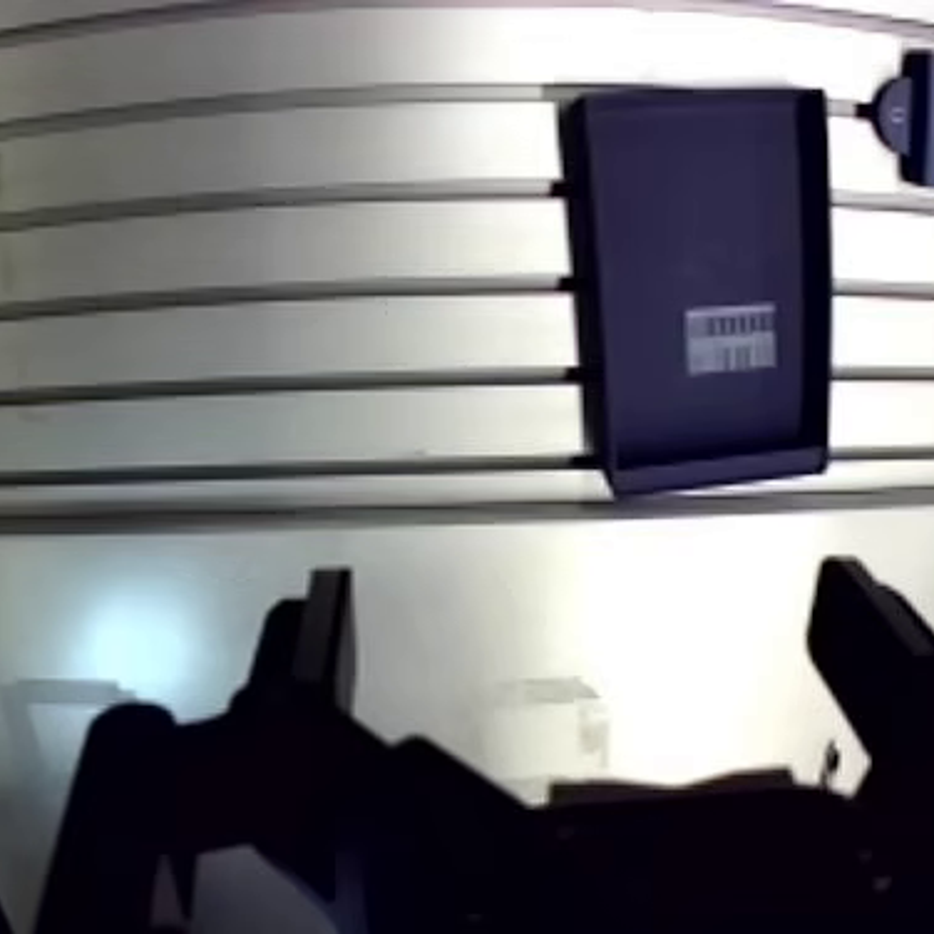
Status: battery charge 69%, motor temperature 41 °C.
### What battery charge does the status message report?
The reported battery charge is 69%.

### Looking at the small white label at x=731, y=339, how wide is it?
approximately 0.035 metres

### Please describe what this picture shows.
A dark, shallow rectangular tray bearing a pale printed label rests across a row of parallel bars above a pale surface, with a black gripper in the foreground and part of another dark object at the right edge.

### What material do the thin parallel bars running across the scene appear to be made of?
Most likely metal

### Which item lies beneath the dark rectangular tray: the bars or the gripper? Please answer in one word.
Bars

